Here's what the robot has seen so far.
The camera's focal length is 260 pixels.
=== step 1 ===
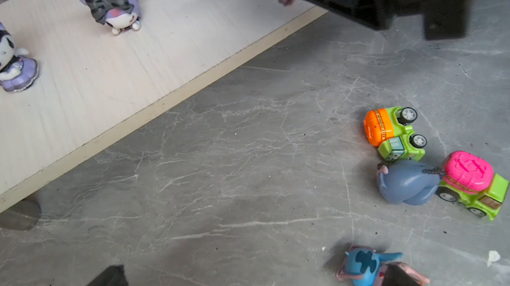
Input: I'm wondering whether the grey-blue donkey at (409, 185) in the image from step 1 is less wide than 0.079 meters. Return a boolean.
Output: true
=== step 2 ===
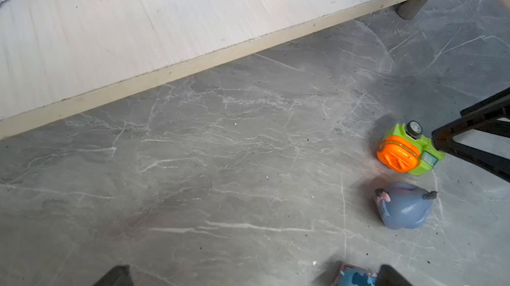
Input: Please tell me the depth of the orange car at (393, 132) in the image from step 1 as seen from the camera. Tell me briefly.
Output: Depth: 0.225 meters.
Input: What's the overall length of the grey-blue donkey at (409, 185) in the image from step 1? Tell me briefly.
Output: Approximately 0.047 meters.
